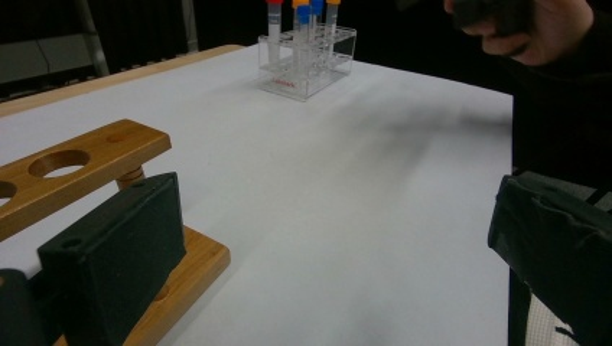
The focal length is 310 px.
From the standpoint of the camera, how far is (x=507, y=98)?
19.60 inches

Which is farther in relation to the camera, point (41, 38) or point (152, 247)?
point (41, 38)

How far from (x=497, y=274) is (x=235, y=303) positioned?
172 millimetres

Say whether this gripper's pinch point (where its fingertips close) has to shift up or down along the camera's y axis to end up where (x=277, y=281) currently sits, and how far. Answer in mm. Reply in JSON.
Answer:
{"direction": "down", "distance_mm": 61}

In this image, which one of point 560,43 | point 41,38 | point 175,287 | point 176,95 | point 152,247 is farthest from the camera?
point 41,38

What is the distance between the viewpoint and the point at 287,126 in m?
0.370

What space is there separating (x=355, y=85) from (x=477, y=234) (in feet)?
1.074

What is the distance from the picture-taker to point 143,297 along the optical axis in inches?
2.75

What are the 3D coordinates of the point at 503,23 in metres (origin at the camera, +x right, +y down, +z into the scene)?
(0.186, -0.140, 0.290)

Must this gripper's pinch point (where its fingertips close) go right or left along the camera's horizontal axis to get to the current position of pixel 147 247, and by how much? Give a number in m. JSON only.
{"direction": "left", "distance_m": 0.046}

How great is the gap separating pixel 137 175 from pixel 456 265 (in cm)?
20.9

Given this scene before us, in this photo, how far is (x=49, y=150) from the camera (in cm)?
14.4

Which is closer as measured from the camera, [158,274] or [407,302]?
[158,274]

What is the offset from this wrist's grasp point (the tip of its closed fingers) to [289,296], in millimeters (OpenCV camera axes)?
(-20, 67, 73)

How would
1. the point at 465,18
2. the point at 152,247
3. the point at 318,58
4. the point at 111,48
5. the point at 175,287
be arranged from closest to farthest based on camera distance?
the point at 152,247 → the point at 175,287 → the point at 465,18 → the point at 318,58 → the point at 111,48

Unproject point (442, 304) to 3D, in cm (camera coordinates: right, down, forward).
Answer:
(8.3, 8.0, 18.8)

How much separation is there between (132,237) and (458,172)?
31.2 cm

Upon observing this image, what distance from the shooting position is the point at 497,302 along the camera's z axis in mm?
192

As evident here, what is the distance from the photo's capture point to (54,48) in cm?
143.1

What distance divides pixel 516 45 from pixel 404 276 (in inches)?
10.36

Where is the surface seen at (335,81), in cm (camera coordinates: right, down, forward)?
(5.0, -14.9, 50.9)

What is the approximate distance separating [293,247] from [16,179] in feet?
0.494

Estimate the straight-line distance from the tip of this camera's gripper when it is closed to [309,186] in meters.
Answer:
0.164

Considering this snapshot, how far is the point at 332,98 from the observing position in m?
0.451

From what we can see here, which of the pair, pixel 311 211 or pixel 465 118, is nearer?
pixel 311 211

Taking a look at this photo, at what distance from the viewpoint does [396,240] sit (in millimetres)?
230

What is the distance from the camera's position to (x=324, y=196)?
0.872ft
